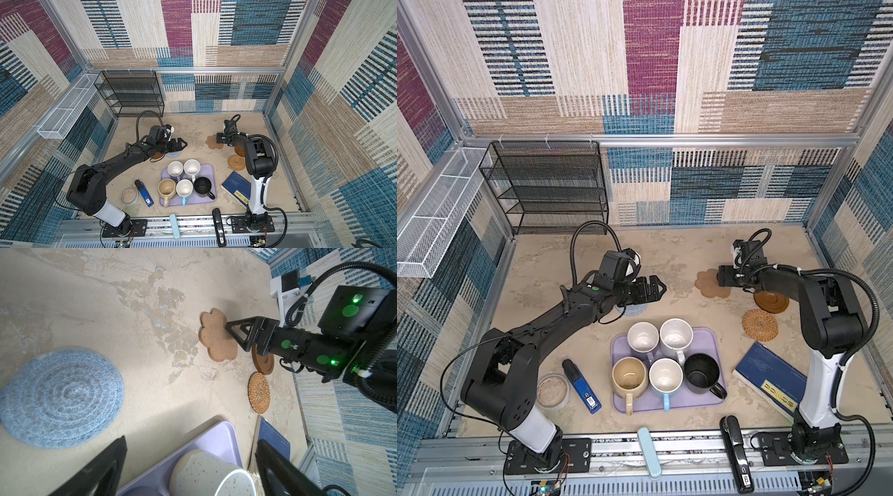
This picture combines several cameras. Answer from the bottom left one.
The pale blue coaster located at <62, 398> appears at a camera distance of 15 cm.
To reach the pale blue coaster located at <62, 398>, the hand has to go left.
